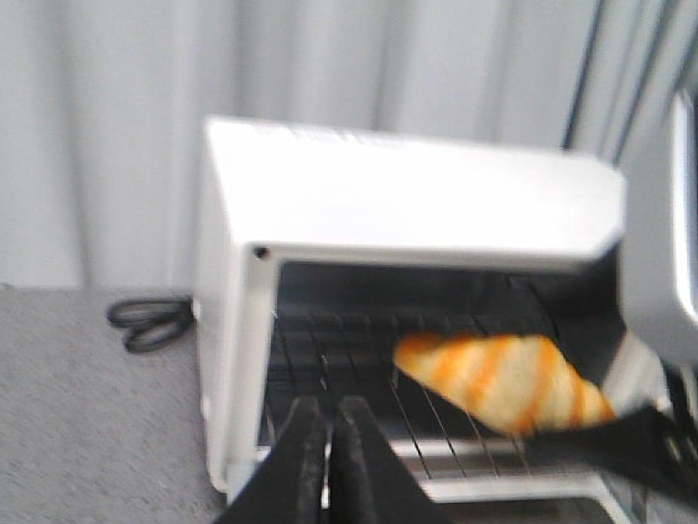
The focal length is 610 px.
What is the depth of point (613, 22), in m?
0.64
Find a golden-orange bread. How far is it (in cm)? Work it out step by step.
Location: (514, 380)
Endpoints: (502, 431), (504, 334)
Size in the image = sqrt((504 - 502)^2 + (431 - 334)^2) = 97 px
Actual size ≈ 6.3 cm
Distance = focal length * actual size / size in the image = 610 * 6.3 / 97 = 39.6 cm
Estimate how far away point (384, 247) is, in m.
0.32
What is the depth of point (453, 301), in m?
0.59
